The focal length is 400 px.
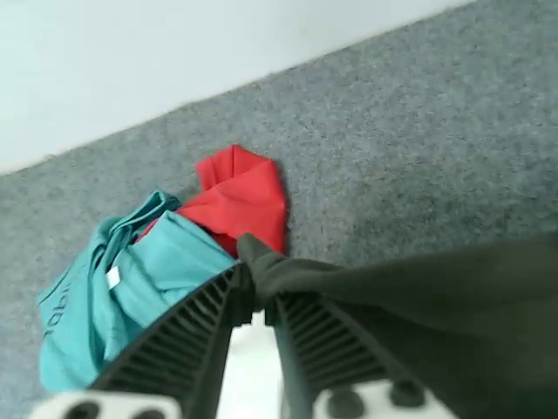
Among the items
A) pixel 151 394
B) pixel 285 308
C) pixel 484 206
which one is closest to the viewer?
pixel 151 394

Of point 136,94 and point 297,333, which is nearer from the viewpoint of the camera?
point 297,333

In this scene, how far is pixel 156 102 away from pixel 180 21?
94mm

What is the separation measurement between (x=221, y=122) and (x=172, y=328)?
11.76 inches

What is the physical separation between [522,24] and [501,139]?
0.11m

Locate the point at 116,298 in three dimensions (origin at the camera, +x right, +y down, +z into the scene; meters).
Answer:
(-0.118, 0.069, 0.303)

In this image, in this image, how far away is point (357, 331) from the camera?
0.10 m

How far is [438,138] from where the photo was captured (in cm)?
32.4

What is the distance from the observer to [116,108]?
0.42 meters

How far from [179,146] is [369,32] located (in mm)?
206

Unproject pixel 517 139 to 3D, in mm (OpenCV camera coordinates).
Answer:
(194, -53, 315)

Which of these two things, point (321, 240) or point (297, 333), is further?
point (321, 240)

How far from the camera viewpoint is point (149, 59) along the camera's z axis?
1.246ft

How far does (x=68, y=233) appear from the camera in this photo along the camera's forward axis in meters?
0.39

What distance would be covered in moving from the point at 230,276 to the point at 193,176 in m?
0.26

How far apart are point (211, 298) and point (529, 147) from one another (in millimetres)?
304

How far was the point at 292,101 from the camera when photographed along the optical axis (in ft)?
1.15

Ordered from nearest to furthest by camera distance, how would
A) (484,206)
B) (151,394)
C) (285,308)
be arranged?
(151,394), (285,308), (484,206)

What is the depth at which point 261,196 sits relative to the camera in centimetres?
33.1

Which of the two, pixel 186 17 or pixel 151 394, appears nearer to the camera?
pixel 151 394

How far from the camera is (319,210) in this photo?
1.066 ft

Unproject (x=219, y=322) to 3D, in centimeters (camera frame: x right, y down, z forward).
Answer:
(-1.4, 3.0, 10.4)

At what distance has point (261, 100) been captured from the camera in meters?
0.36
